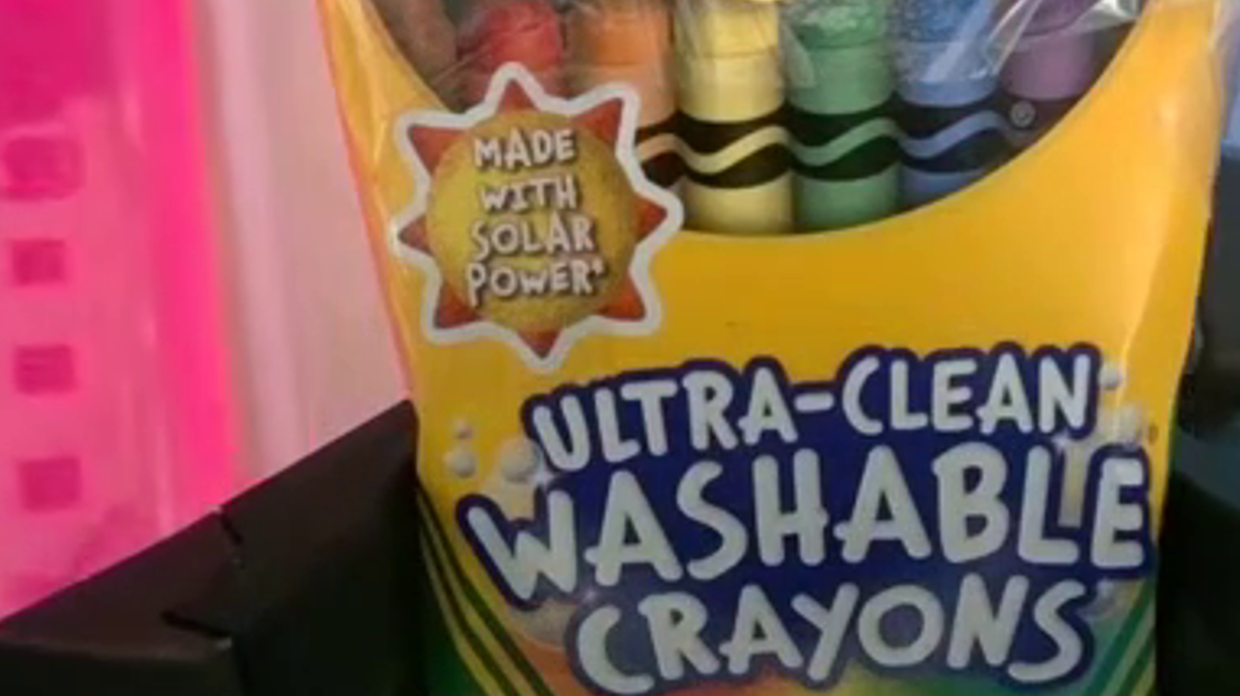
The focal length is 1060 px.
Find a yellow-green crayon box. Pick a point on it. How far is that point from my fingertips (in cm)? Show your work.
Where the fingertips would meet: at (780, 451), depth ≈ 11.0 cm
Yellow-green crayon box: at (792, 291), depth ≈ 7.8 cm
Forward = object depth - fingertip depth = 7.8 - 11.0 = -3.2 cm
Right of the fingertips ≈ -0.2 cm
Down from the fingertips ≈ -1.7 cm
Distance = √(forward² + right² + down²) = √((-3.2)² + (-0.2)² + (-1.7)²) = 3.6 cm
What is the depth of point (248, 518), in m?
0.075
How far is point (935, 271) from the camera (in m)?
0.078
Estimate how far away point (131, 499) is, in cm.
15.3
